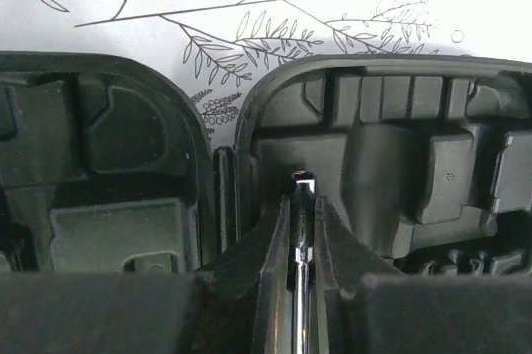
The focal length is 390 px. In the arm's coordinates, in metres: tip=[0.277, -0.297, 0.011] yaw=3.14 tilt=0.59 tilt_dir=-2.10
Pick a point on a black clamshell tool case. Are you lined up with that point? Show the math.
Black clamshell tool case: at (437, 155)
Going straight down, the gripper lands at: (300, 204)
Error right in the image ≈ 0.050 m
Error up in the image ≈ 0.019 m
Image right, in the arm's axes = (cos(yaw), sin(yaw)) = (cos(3.14), sin(3.14)) = (-1.000, 0.002)
Image up, in the arm's axes = (-sin(yaw), cos(yaw)) = (-0.002, -1.000)
Move = error right × image right + error up × image up = 0.050 × (-1.000, 0.002) + 0.019 × (-0.002, -1.000) = (-0.050, -0.019) m
Target = tip + move = (0.277, -0.297) + (-0.050, -0.019) = (0.227, -0.316) m
Length of the move = √((-0.050)² + (-0.019)²) = 0.053 m
Lined up (within 0.02 m)? 0.053 ≥ 0.02, so no
